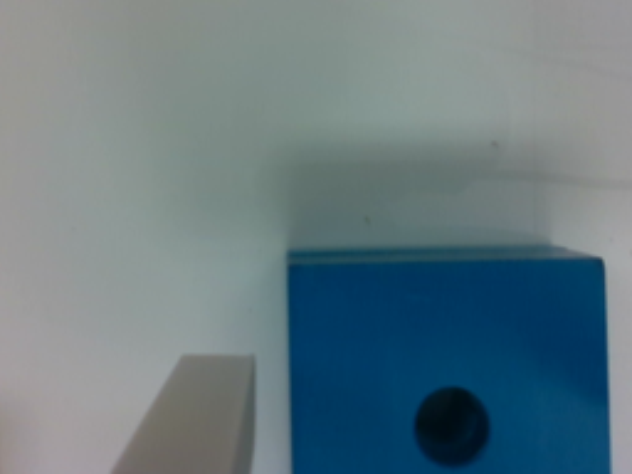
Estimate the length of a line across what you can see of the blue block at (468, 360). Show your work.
Physical size ≈ 6.8 cm
Edges: (292, 360), (606, 360)
Size in the image = 606 - 292 = 314 px
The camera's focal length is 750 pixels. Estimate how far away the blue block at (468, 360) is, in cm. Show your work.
Depth = focal length * physical size / size in the image = 750 * 6.8 / 314 = 16.2 cm
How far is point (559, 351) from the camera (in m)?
0.165
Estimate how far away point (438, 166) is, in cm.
19.3
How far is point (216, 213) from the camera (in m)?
0.191
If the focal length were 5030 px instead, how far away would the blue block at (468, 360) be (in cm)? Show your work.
Depth = focal length * physical size / size in the image = 5030 * 6.8 / 314 = 108.9 cm
